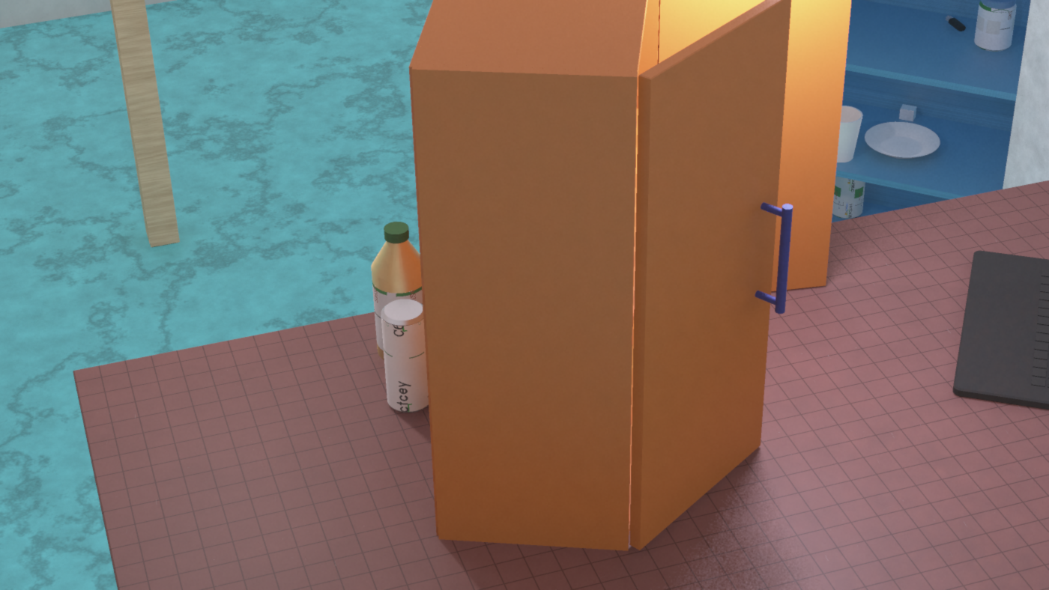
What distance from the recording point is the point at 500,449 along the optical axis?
189.2 cm

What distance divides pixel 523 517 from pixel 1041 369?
0.69 metres

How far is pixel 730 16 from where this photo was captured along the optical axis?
2130mm

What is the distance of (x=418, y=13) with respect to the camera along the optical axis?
4942mm

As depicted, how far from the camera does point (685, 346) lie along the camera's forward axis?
1.86 m

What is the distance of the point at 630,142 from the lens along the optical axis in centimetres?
167.3

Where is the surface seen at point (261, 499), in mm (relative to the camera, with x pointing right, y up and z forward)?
(-296, -230, 2033)

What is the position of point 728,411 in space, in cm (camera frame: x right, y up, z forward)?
(22.5, -12.9, 199.6)

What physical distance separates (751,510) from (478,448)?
1.075 feet

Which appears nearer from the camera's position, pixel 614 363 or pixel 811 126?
pixel 614 363

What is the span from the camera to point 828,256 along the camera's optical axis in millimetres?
2344

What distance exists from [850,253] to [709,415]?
1.847 feet

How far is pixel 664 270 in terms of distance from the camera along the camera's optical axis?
5.820 feet

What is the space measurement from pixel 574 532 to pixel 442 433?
0.611 feet

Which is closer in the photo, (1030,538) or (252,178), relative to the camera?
(1030,538)

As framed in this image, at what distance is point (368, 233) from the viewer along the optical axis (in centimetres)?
398.8

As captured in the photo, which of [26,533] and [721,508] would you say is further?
[26,533]
